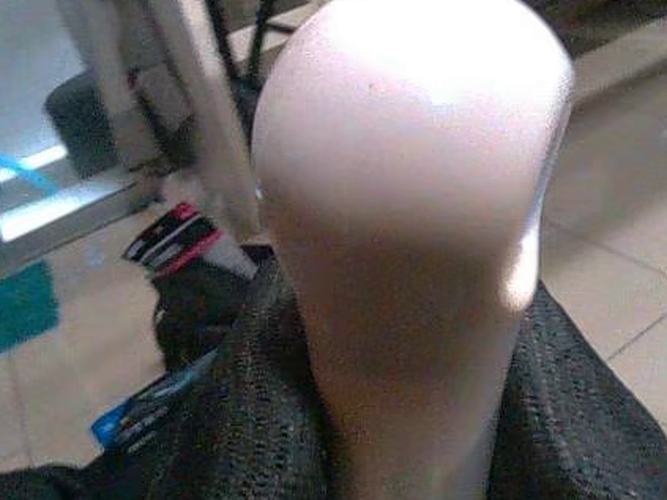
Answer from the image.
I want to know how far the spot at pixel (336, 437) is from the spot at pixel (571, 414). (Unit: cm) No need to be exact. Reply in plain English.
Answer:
The direct distance between the spot at pixel (336, 437) and the spot at pixel (571, 414) works out to 2 cm.
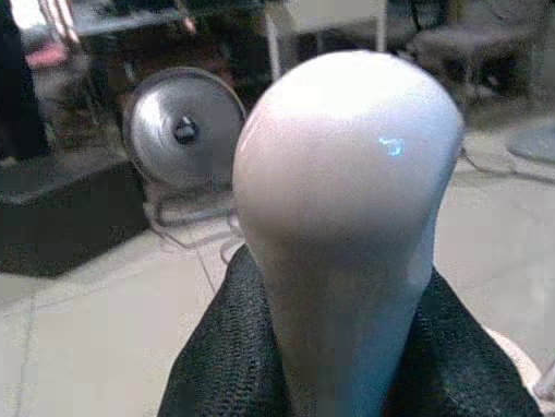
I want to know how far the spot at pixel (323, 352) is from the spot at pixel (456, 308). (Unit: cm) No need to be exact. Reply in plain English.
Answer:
The direct distance between the spot at pixel (323, 352) and the spot at pixel (456, 308) works out to 2 cm.
